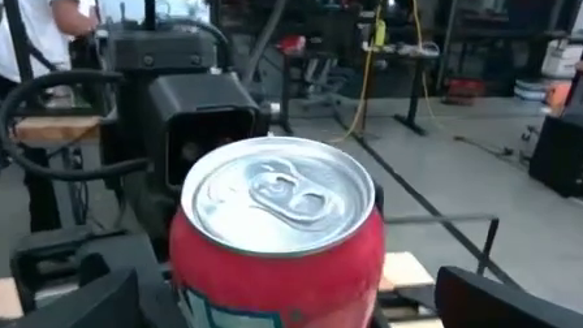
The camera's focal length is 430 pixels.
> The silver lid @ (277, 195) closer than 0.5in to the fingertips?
No.
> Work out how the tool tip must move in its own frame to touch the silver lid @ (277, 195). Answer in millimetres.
Shift 5mm left, 20mm up and 16mm forward.
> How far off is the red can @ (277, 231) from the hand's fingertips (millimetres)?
16mm in a straight line.
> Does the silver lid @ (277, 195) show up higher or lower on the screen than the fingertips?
In the shot, the silver lid @ (277, 195) appears higher than the fingertips.
